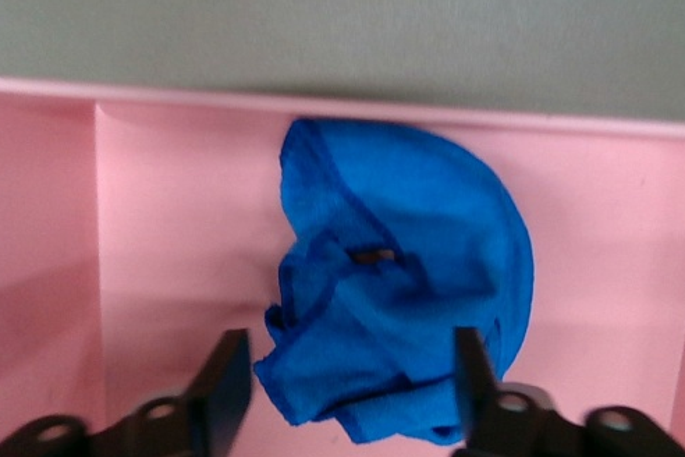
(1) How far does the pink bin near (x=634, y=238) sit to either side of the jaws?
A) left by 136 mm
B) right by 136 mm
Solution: B) right by 136 mm
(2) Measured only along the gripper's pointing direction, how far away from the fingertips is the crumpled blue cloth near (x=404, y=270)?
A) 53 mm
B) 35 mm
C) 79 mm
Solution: C) 79 mm
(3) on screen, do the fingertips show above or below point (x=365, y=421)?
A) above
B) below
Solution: A) above
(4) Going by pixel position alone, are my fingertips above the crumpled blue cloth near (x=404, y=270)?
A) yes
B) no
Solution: B) no
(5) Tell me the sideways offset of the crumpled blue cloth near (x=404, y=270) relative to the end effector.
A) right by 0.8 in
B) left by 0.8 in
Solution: A) right by 0.8 in
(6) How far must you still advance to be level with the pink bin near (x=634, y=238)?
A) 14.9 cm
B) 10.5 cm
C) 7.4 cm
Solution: B) 10.5 cm
